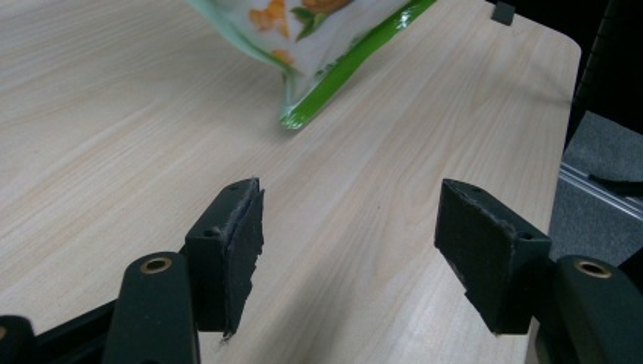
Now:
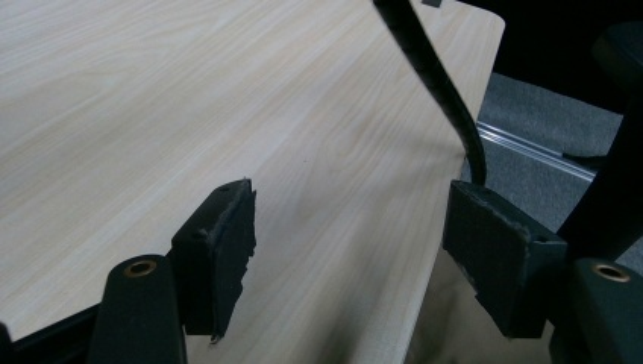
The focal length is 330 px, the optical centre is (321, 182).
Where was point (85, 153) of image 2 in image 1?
[137, 179]
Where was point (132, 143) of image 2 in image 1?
[189, 170]
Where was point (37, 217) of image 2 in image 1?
[86, 258]
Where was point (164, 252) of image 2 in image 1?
hidden
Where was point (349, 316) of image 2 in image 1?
out of view
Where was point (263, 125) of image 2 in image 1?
[331, 157]
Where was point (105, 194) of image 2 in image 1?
[160, 234]
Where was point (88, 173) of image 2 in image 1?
[141, 205]
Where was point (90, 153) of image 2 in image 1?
[142, 180]
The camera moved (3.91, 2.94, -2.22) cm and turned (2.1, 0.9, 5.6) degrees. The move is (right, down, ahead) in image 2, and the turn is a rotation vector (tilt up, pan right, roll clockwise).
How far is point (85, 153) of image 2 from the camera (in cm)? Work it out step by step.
Same point in image 1: (137, 179)
Lens distortion: small
With the camera's turn undone = (137, 179) rotated by (-2.1, -0.9, -5.6) degrees = (131, 210)
Disparity in y = 210 − 153 = 57 px
Pixels from centre = 210 − 182 = 28 px
Depth = (focal length × move down − pixels from centre × move ahead) ÷ disparity = (330 × 2.94 − 28 × (-2.22)) ÷ 57 = (970.2 − (-62.16)) ÷ 57 = 1032.36 ÷ 57 = 18.1 cm
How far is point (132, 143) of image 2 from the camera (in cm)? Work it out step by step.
Same point in image 1: (189, 170)
Lens distortion: small
With the camera's turn undone = (189, 170) rotated by (-2.1, -0.9, -5.6) degrees = (183, 195)
Disparity in y = 195 − 143 = 52 px
Pixels from centre = 195 − 182 = 13 px
Depth = (focal length × move down − pixels from centre × move ahead) ÷ disparity = (330 × 2.94 − 13 × (-2.22)) ÷ 52 = (970.2 − (-28.86)) ÷ 52 = 999.06 ÷ 52 = 19.2 cm
